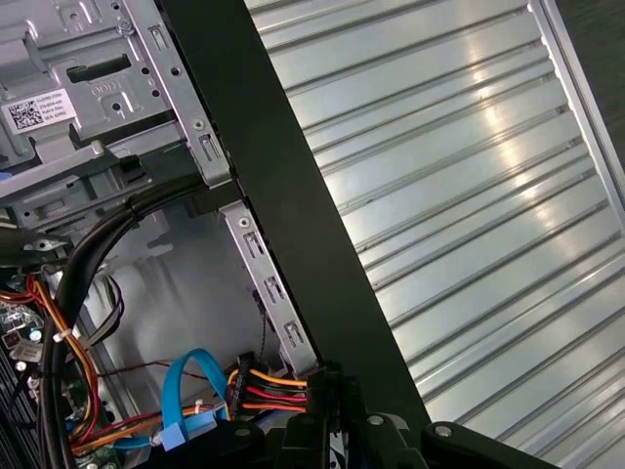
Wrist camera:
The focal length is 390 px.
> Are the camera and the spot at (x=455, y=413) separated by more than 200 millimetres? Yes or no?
yes
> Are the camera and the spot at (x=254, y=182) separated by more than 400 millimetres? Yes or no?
no
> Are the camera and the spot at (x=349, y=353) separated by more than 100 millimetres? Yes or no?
yes
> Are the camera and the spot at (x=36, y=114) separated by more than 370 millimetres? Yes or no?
no
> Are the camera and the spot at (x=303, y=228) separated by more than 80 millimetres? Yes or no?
yes
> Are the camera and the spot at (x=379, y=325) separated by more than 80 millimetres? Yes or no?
yes
